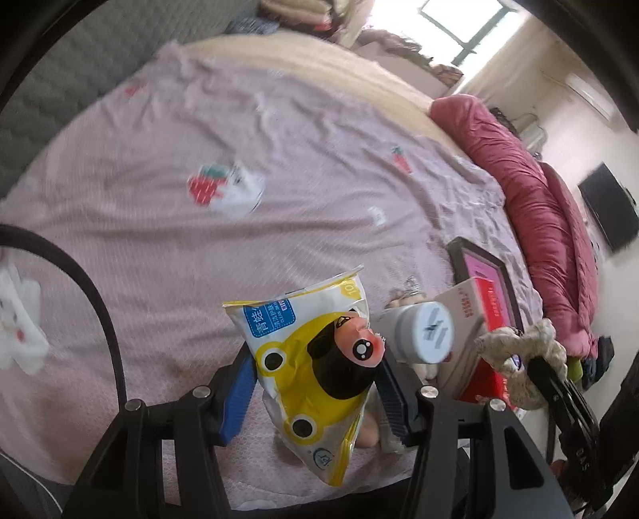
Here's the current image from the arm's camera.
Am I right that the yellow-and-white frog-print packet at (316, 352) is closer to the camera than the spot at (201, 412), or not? no
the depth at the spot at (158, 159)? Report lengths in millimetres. 229 mm
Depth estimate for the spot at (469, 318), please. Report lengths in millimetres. 243 mm
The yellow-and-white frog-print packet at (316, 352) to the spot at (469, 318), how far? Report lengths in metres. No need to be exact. 0.23 m
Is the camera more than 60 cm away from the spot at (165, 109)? no
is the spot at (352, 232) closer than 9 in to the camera no
